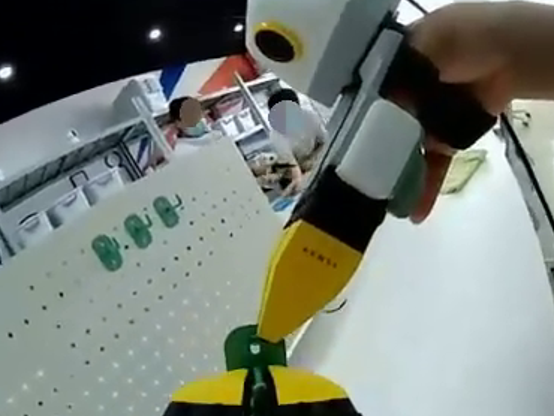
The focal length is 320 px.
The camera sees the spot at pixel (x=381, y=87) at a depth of 10.6 centimetres.
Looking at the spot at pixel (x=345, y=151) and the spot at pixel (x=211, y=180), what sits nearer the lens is the spot at pixel (x=345, y=151).
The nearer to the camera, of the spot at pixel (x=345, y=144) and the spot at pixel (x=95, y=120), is the spot at pixel (x=345, y=144).
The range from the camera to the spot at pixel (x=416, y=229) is 66.9 centimetres.
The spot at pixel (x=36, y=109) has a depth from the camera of 227.7 centimetres.
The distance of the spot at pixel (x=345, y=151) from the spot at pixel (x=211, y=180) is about 40.0 centimetres.
